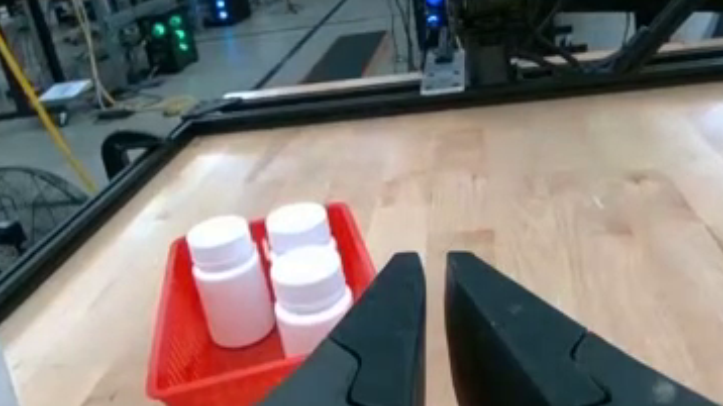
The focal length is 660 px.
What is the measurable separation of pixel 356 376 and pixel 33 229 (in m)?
1.79

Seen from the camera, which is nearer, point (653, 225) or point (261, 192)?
point (653, 225)

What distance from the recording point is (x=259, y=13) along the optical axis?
16.924 ft

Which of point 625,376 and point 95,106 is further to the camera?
point 95,106

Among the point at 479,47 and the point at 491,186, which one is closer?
the point at 491,186

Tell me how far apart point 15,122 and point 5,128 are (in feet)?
0.27

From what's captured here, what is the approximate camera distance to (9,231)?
1.62 m

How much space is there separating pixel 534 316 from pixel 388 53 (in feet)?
11.14

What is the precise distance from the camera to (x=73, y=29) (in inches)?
166.05

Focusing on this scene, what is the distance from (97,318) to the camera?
453 mm

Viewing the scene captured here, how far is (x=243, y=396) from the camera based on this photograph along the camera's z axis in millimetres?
285

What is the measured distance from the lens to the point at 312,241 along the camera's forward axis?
1.125ft

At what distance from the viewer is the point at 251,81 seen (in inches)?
136.02

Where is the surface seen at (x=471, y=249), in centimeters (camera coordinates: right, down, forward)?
(7.6, 3.2, 45.5)

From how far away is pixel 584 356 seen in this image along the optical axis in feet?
0.22

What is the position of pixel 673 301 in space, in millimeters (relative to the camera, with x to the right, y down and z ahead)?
(175, 55, 368)

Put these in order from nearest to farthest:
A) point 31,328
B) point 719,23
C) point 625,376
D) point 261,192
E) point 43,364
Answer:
point 625,376
point 43,364
point 31,328
point 261,192
point 719,23

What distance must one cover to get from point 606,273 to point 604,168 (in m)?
0.15

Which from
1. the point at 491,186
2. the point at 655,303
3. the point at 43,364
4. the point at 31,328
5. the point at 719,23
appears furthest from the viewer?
the point at 719,23

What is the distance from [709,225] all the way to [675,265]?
5.7cm

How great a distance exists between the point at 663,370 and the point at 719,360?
2.8 cm

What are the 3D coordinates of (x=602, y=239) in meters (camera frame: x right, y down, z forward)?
(0.162, 0.024, 0.438)

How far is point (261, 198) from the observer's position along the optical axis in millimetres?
594
